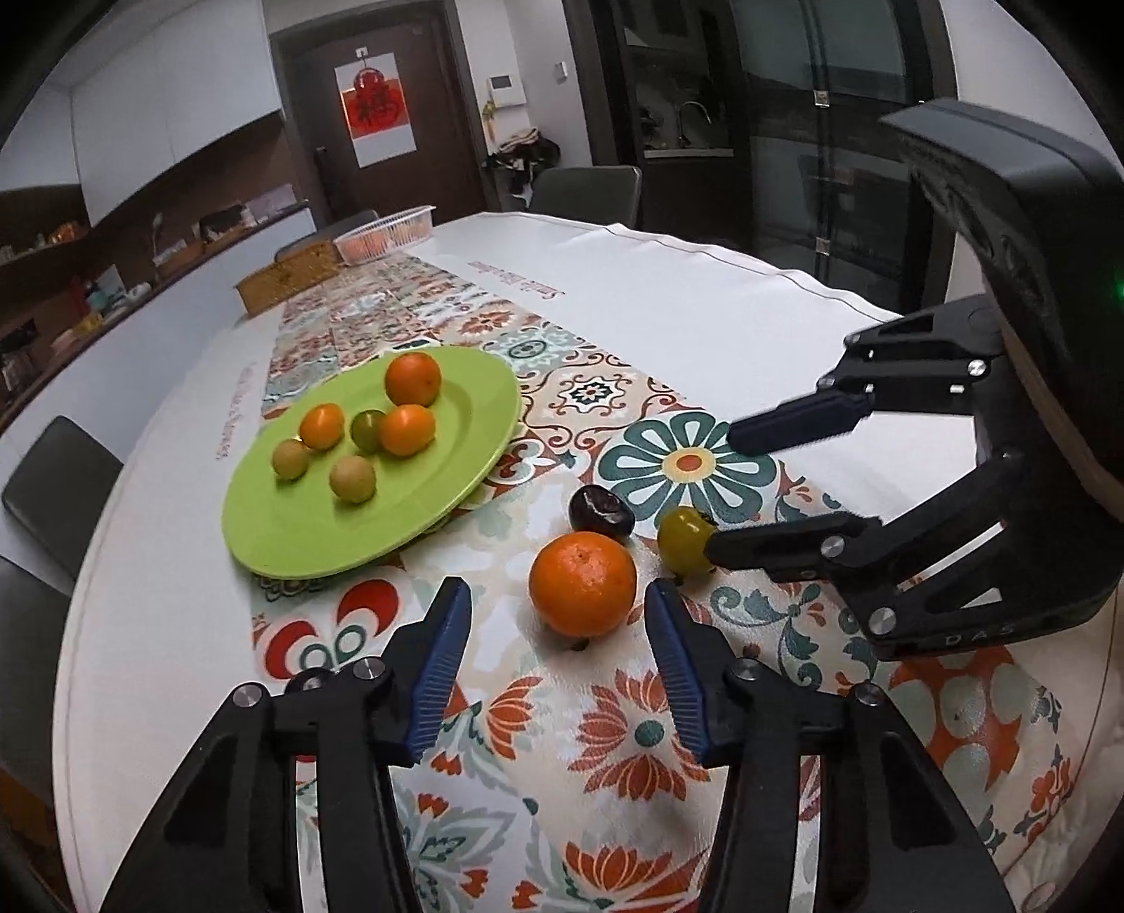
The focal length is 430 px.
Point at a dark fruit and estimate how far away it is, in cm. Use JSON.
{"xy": [595, 508], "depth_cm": 17.8}
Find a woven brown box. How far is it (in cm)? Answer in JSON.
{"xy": [314, 264], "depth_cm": 80.0}
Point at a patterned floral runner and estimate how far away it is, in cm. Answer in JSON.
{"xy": [560, 791], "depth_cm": 11.8}
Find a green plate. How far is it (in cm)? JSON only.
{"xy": [290, 531], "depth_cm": 21.7}
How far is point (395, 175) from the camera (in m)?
1.799
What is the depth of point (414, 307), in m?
0.488
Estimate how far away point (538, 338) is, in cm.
35.2
